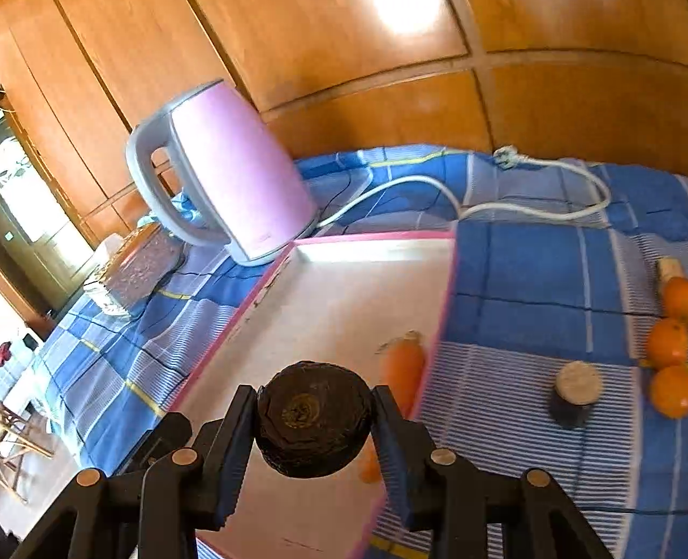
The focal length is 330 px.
Which of the spot at (534, 284) and the spot at (515, 362) is at the front, depth-wise? Reply in plain English.
Checking the spot at (534, 284) against the spot at (515, 362), the one with less depth is the spot at (515, 362).

How far back from the lens is the spot at (364, 144)? Reply in plain English.
The distance from the camera to the spot at (364, 144) comes out to 510 mm.

How far are the spot at (515, 362) and the spot at (487, 366) from each other? Reply in plain English.
Measured point to point, the spot at (515, 362) and the spot at (487, 366) are 22 mm apart.

What's farther from the viewpoint: the spot at (225, 226) or the spot at (487, 366)? Reply in plain English.
Between the spot at (487, 366) and the spot at (225, 226), the one that lies farther from the camera is the spot at (225, 226).

Need the farther of the spot at (322, 438) and the spot at (188, 264) from the camera. Reply in plain English.
Between the spot at (322, 438) and the spot at (188, 264), the greater distance from the camera belongs to the spot at (188, 264).

Judging from the image, how far is the spot at (364, 144) from the spot at (225, 226)? Reply in plain English.
The spot at (364, 144) and the spot at (225, 226) sit about 267 mm from each other.

Checking: how far is the spot at (188, 264) from the spot at (534, 284)? Reply in plain English.
The distance separating the spot at (188, 264) and the spot at (534, 284) is roughly 530 mm.

